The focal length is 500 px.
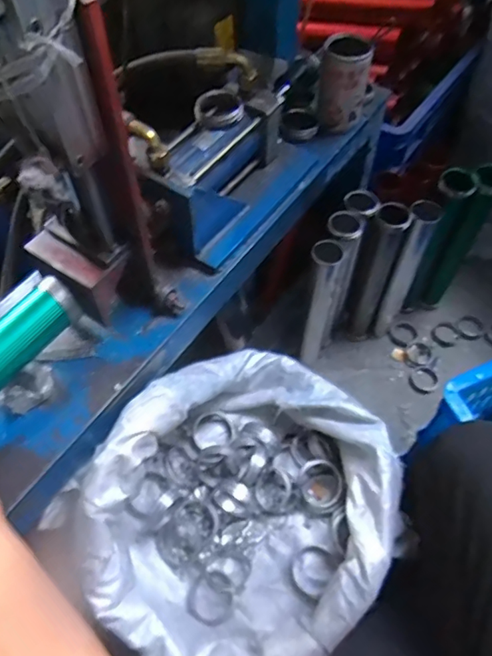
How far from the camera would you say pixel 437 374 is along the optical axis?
1067mm

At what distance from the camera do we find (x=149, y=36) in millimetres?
661

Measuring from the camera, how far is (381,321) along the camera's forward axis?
112.2 cm

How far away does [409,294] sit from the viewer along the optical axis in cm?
112.4

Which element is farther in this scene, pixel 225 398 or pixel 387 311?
pixel 387 311

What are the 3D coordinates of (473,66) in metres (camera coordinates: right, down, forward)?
(0.427, -0.490, 0.997)

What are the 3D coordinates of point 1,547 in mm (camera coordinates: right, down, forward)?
(-181, 163, 358)

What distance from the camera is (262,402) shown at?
27.48 inches

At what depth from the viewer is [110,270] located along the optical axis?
50.1 cm

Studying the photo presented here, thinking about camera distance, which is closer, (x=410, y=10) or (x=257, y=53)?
(x=257, y=53)

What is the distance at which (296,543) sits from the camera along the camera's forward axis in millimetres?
621

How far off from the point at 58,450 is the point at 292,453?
31.1 centimetres

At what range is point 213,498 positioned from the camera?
2.128 feet

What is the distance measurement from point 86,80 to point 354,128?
501 millimetres

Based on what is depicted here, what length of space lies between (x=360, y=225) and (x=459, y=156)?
0.441 meters

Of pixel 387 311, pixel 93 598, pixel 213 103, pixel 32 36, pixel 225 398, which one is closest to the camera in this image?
pixel 32 36

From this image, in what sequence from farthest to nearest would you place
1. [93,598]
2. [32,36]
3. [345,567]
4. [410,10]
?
1. [410,10]
2. [345,567]
3. [93,598]
4. [32,36]

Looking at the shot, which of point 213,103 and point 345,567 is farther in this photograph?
point 213,103

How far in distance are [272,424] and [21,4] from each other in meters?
0.547

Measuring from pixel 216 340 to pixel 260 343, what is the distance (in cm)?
9.2

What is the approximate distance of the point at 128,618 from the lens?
0.492 m

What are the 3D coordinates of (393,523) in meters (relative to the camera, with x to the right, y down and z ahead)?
(0.167, 0.222, 0.567)

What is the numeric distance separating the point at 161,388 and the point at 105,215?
0.641 ft
